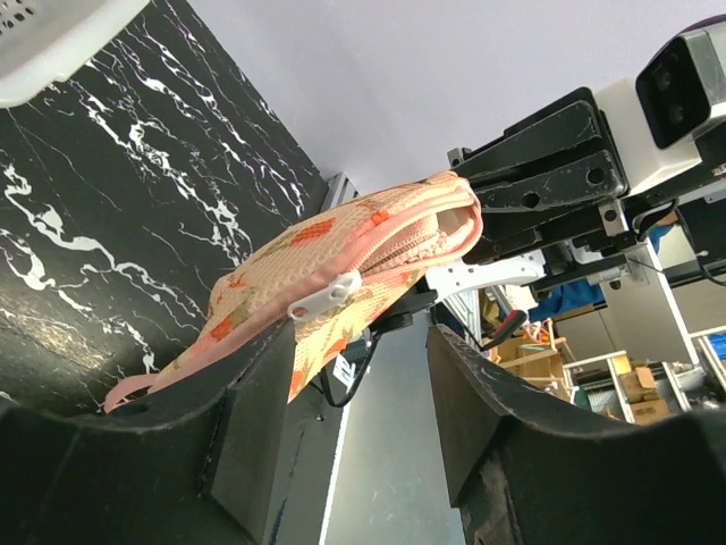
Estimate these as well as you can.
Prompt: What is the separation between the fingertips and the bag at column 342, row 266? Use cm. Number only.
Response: 2.5

